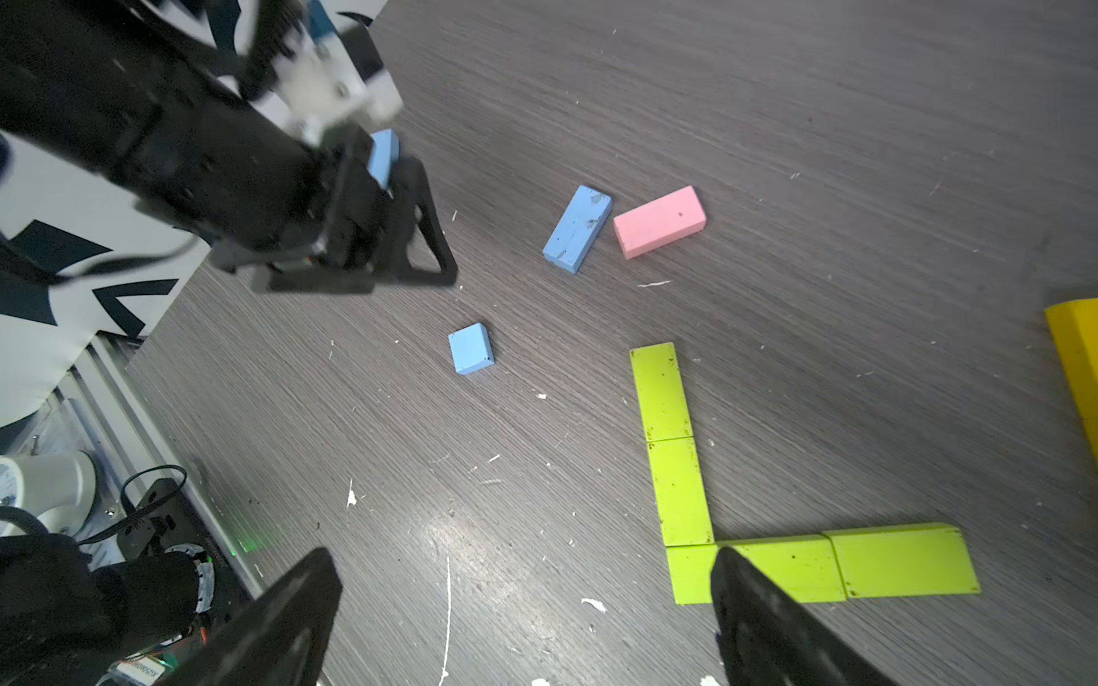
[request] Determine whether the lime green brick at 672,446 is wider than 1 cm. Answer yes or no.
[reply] yes
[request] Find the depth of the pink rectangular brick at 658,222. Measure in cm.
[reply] 28.3
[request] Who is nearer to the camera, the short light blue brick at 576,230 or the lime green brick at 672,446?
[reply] lime green brick
